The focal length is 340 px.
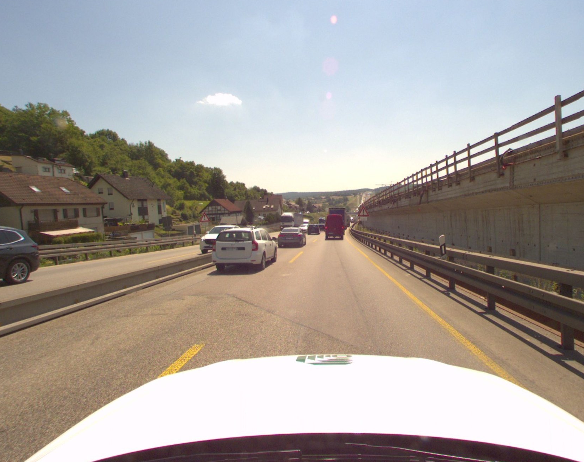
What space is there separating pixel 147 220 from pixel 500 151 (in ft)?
231

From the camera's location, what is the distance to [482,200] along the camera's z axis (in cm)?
1482

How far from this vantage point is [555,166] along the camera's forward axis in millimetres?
9314

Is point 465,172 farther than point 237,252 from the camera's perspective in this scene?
Yes

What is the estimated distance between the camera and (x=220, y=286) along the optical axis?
8893 millimetres

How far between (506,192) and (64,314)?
13829mm

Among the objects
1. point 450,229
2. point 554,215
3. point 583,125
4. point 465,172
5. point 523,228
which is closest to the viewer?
point 583,125

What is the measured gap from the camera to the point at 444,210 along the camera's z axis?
2134 cm

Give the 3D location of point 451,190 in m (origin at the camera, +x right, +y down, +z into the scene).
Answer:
(8.50, -2.12, 17.38)

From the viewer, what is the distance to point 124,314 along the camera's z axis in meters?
6.26

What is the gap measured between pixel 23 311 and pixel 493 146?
1453 cm

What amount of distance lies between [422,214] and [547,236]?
15.4 m

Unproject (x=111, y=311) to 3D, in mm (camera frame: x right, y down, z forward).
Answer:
(-3247, 1443, 6574)

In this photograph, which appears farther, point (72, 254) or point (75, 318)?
point (72, 254)

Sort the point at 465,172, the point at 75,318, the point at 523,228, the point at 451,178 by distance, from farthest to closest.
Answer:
1. the point at 451,178
2. the point at 465,172
3. the point at 523,228
4. the point at 75,318

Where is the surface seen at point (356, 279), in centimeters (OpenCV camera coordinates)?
(184, 133, 949)

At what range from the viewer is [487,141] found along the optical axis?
13147mm

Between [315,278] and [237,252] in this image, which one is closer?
[315,278]

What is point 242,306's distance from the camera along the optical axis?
671cm

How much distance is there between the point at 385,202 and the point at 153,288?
3156cm

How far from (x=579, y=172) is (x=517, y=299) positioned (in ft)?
21.5

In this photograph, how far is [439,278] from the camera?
10.3 metres

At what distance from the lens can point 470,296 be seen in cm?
736
